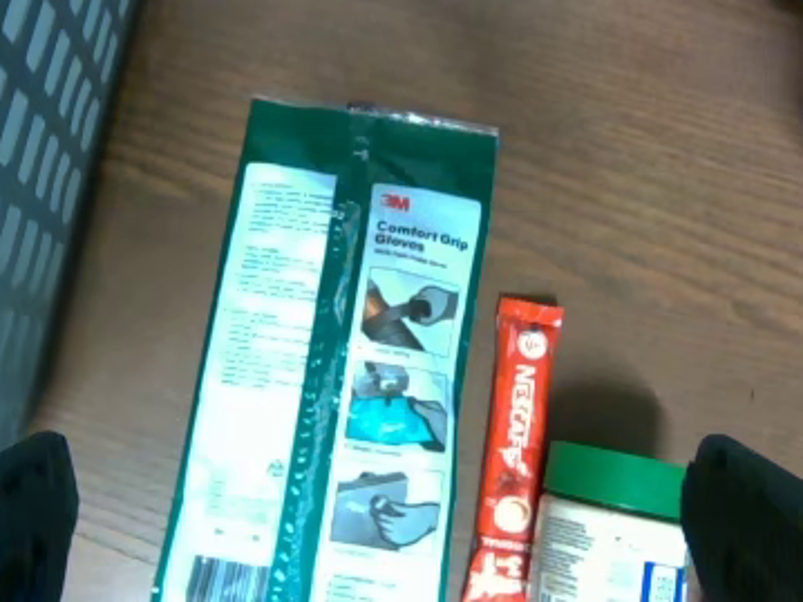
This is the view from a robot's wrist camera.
In the direction the gripper is pointing, how far off is the red packet at <531, 321>? (in cm) 24.6
How far to go forward till I'm level with the green-lidded jar at <609, 544>? (in cm) 13.9
Say the move that gets the fingers lined up with the green glove pack at <307, 533>. (in cm) Use signs: + is left and down. +3.1, +21.1
Determine if the green-lidded jar at <609, 544> is positioned left of the end effector. Yes or no? No
How far should the hand move laterally to line up with the red packet at <531, 321>? (in cm) Count left as positive. -8.2
